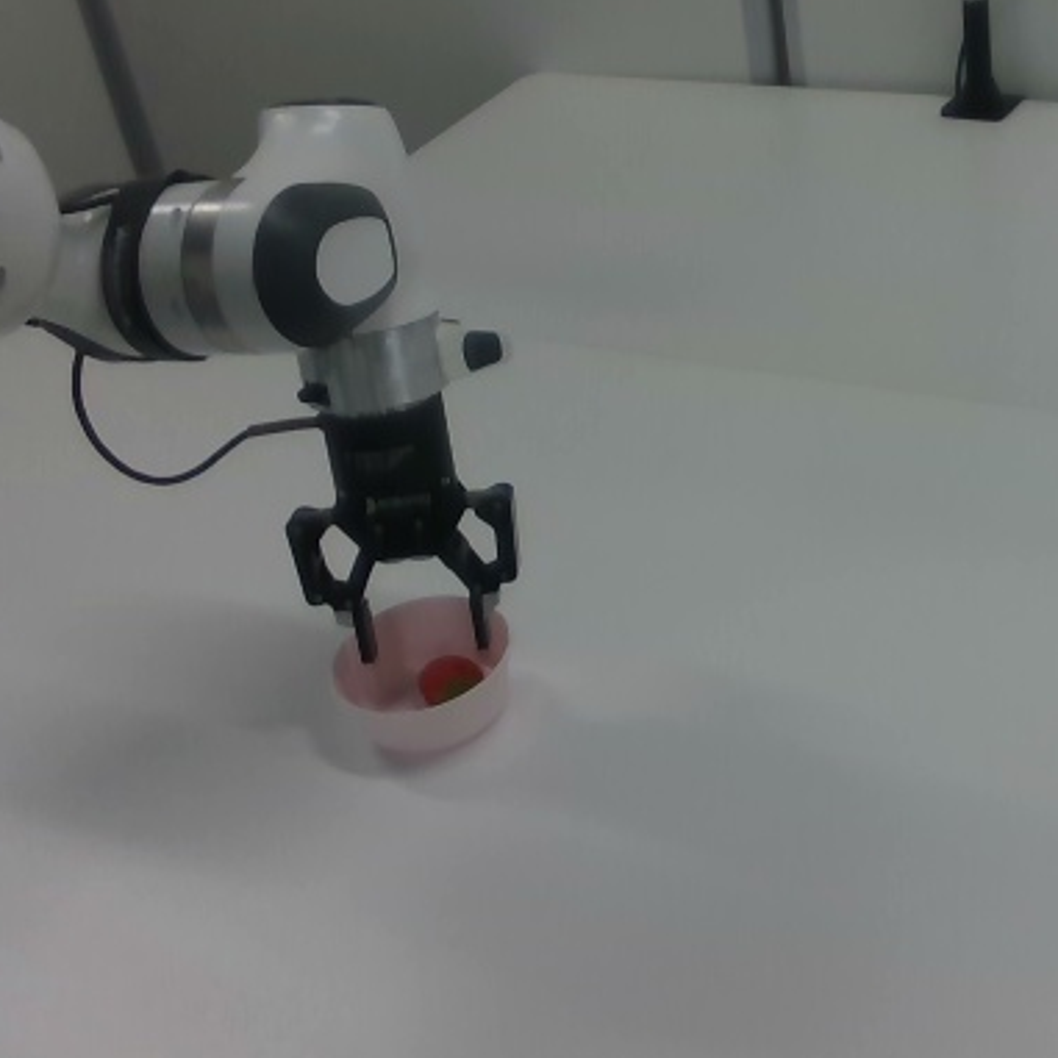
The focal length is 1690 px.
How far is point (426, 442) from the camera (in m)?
1.03
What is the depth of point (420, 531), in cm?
105.1
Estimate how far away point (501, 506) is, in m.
1.06
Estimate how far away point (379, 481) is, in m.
1.02
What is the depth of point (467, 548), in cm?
108.2
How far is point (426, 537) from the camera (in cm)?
105.3
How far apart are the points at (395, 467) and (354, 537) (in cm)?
6.8
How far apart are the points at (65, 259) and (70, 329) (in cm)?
4.5
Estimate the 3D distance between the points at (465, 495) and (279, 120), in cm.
25.6
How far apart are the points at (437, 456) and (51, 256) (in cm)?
34.8
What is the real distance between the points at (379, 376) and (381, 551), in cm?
12.7
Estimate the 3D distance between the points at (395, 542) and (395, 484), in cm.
5.4
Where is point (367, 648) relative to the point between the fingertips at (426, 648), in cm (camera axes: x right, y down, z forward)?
-3.6, -0.1, -1.0
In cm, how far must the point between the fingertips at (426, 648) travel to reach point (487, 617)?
4.8
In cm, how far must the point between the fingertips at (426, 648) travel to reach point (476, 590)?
6.0
